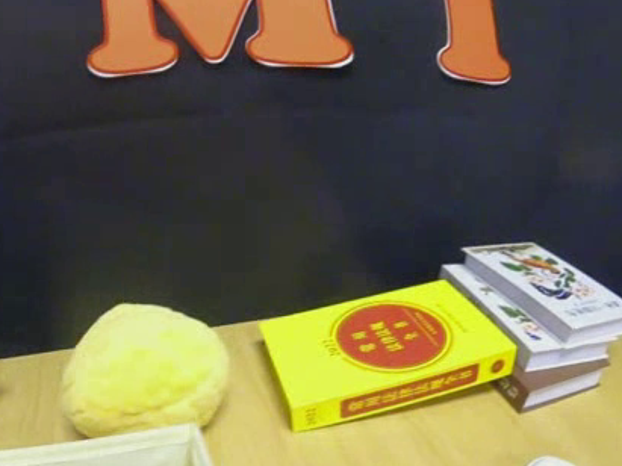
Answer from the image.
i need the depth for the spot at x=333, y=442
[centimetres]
around 44.8 cm
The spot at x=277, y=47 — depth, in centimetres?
around 64.1 cm
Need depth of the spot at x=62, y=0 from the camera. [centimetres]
around 53.3 cm
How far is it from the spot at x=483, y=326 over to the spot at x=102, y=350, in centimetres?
around 42.4 cm
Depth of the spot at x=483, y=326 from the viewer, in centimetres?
around 55.5 cm
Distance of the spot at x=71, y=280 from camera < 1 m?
yes
